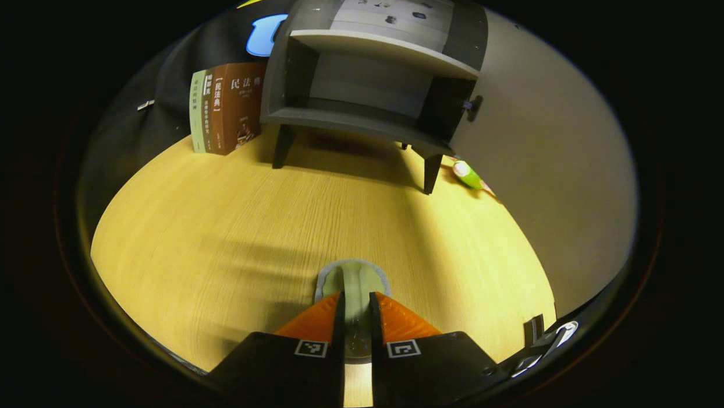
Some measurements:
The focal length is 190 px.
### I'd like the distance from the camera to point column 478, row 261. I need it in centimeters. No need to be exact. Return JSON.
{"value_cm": 28}

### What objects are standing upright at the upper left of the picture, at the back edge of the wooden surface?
Books

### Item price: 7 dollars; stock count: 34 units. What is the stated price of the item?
The stated price of the item is 7 dollars.

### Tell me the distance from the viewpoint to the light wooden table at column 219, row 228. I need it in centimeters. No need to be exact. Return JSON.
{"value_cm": 21}

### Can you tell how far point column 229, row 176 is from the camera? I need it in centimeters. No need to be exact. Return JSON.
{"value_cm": 29}

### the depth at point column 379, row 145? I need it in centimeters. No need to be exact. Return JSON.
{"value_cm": 56}

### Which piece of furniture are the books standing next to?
A small dark cabinet with legs

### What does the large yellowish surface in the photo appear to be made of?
Wood

